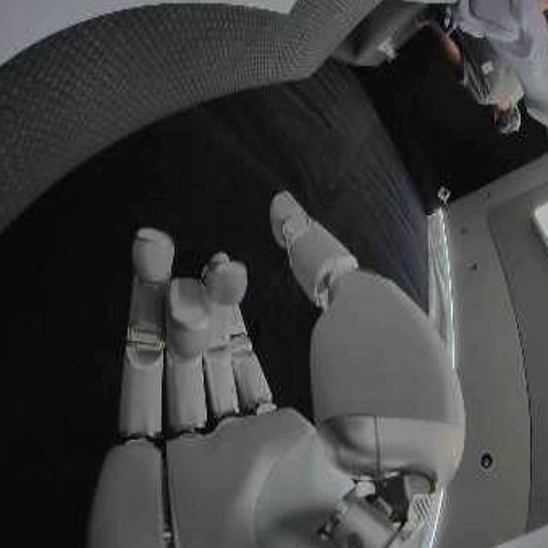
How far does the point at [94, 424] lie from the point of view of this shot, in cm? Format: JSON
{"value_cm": 32.5}
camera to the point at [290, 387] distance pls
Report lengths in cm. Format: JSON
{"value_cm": 67.8}
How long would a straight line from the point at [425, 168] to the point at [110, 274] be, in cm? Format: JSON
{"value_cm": 228.1}
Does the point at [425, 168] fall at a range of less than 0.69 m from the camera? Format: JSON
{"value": false}
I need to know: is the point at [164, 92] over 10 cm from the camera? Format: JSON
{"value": true}
